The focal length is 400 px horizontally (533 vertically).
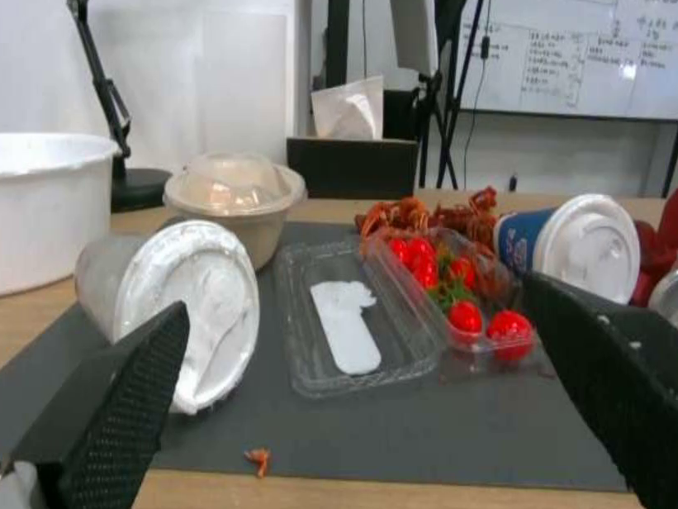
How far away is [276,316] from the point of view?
341 millimetres

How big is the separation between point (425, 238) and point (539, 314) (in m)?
0.35

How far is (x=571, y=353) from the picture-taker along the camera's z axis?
0.10 m

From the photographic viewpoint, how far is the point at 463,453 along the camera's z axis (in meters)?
0.22

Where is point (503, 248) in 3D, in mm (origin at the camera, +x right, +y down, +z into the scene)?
(166, -5, 417)

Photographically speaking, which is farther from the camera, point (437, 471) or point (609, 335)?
point (437, 471)

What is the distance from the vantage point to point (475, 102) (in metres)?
2.50

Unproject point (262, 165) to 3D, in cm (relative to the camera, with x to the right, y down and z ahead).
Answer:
(-10.0, -8.6, 52.0)

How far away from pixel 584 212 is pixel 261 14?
55.1cm

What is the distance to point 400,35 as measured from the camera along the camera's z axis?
4.859 feet

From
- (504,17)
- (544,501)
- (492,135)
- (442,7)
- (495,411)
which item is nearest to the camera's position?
(544,501)

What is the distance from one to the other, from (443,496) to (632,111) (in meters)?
3.10

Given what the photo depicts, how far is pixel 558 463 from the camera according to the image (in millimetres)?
222

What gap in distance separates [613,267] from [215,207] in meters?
0.34

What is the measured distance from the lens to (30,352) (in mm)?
283

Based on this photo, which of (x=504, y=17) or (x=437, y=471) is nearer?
(x=437, y=471)

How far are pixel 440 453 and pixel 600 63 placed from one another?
288.5cm

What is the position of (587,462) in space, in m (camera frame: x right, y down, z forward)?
(0.136, 0.085, 0.224)

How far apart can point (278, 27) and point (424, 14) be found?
66.1 cm

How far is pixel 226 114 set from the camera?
0.72 m

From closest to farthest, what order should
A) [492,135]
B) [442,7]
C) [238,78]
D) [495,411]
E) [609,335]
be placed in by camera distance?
[609,335] → [495,411] → [238,78] → [442,7] → [492,135]

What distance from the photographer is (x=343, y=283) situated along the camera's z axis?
1.283 feet

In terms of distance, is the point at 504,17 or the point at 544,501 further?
the point at 504,17
